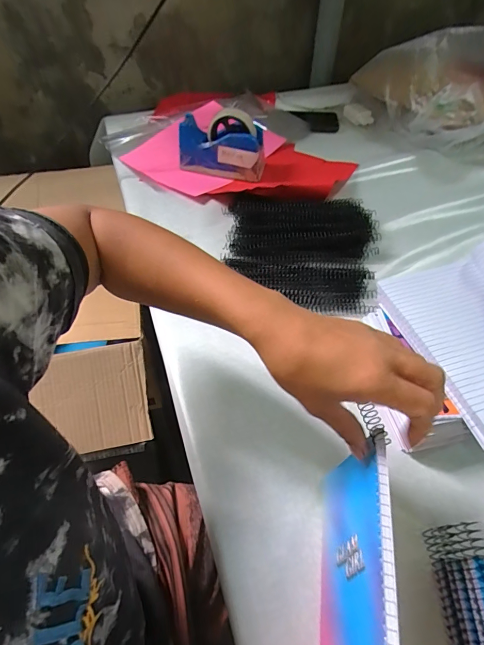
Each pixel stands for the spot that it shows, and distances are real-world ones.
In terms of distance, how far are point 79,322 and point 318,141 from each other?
61.9 cm

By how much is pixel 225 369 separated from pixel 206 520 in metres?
0.169

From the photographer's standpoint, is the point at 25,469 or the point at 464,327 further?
the point at 464,327

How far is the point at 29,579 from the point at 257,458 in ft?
0.758

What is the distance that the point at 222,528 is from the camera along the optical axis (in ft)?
1.150

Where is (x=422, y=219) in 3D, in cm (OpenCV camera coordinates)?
(31.0, -17.7, 62.5)

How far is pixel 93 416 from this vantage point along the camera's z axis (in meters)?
0.606

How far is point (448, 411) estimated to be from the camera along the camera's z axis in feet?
1.202

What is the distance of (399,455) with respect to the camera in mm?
396

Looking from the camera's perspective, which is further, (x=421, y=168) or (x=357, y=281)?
(x=421, y=168)

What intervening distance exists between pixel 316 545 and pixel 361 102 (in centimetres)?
90.2

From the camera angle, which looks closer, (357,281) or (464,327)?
(464,327)

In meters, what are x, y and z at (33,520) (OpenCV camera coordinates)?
(-0.124, 0.118, 0.216)

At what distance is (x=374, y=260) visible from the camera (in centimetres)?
57.1

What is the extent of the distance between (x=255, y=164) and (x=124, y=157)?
0.879 ft

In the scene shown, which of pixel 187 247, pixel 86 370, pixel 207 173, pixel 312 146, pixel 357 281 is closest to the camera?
pixel 187 247

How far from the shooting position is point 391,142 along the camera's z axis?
2.612 ft

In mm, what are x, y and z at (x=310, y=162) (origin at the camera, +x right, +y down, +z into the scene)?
(139, -326, 742)

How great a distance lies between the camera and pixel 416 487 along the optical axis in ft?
1.239

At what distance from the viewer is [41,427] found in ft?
0.829

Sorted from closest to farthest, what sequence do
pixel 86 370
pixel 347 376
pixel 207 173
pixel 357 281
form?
pixel 347 376 < pixel 357 281 < pixel 86 370 < pixel 207 173

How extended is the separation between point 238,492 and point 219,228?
0.409m

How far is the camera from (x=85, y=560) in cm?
24.2
